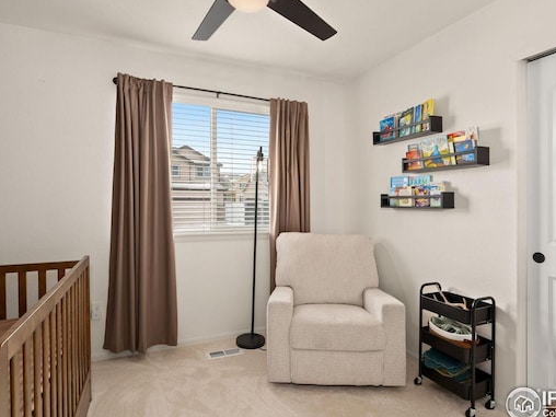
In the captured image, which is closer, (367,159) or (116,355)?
(116,355)

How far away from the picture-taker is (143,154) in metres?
2.77

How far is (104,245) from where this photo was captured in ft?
9.25

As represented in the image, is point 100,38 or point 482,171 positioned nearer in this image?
point 482,171

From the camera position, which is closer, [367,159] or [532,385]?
[532,385]

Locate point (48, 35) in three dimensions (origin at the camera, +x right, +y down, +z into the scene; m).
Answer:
(-1.61, -1.22, 2.65)

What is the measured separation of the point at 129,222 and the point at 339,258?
5.26ft

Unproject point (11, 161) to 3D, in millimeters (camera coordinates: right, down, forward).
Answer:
(-1813, -321, 2569)

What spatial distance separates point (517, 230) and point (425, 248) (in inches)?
29.0

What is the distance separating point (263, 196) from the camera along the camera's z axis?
3358mm

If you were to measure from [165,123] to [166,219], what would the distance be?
0.74 metres

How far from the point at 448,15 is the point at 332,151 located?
1505 mm

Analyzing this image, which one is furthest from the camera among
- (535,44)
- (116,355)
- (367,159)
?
(367,159)

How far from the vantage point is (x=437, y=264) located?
258 centimetres

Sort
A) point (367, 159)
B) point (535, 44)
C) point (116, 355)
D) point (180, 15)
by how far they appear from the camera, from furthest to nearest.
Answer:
1. point (367, 159)
2. point (116, 355)
3. point (180, 15)
4. point (535, 44)

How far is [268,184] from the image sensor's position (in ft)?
10.9

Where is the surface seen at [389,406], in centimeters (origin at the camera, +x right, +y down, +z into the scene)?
(64, 114, 210)

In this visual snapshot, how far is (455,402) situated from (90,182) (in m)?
2.85

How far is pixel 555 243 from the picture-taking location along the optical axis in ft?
6.25

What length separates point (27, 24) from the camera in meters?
2.55

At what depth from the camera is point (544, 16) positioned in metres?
1.89

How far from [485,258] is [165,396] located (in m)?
2.11

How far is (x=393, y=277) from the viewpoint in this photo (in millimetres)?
3029
